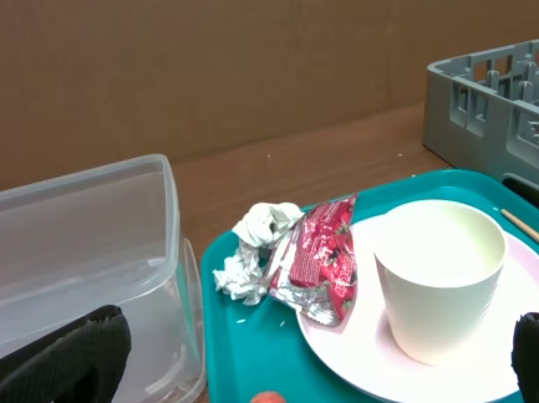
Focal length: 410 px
> For a narrow frame that holds only half the photo, right or left, which half should go in so the part of the round white plate at pixel (352, 358) is excluded?
Left
> Were the round white plate at pixel (352, 358) exchanged with an item placed at the very middle of the picture, in which direction, left or right, would the round white plate at pixel (352, 358) be carried?
Left
